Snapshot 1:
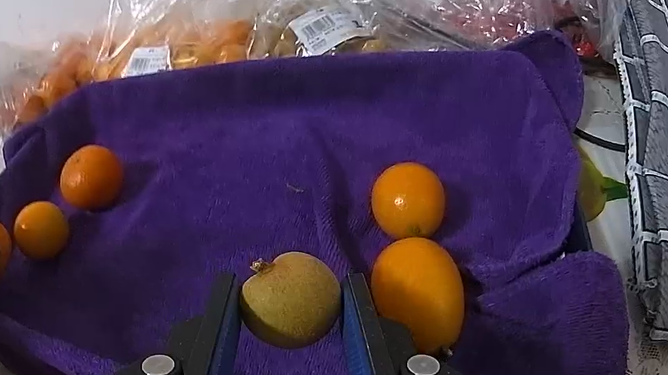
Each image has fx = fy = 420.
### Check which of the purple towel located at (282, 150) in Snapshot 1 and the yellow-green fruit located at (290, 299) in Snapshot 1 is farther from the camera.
purple towel

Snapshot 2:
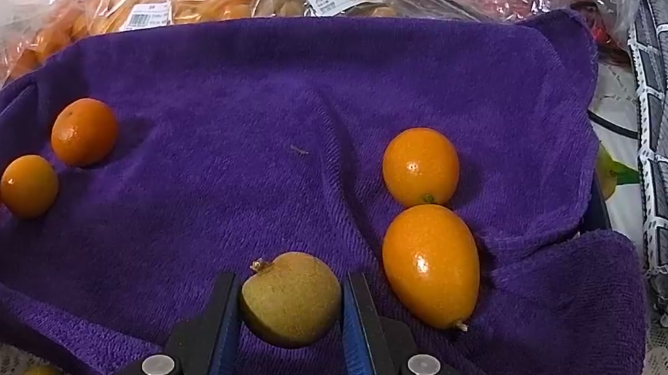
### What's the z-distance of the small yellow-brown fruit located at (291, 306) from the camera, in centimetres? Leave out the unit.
10.4

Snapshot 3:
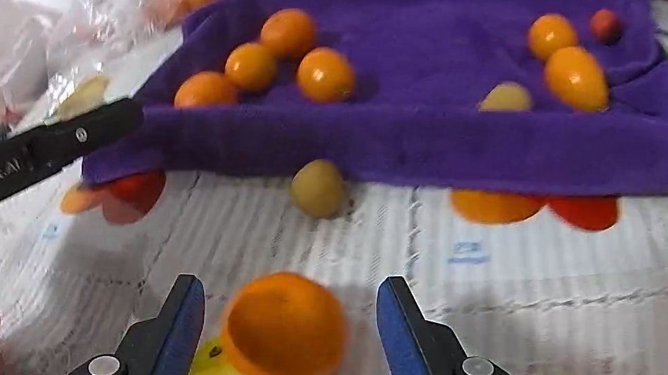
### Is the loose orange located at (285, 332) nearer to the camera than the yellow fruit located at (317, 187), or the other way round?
loose orange

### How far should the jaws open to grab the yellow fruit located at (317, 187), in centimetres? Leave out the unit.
2.6

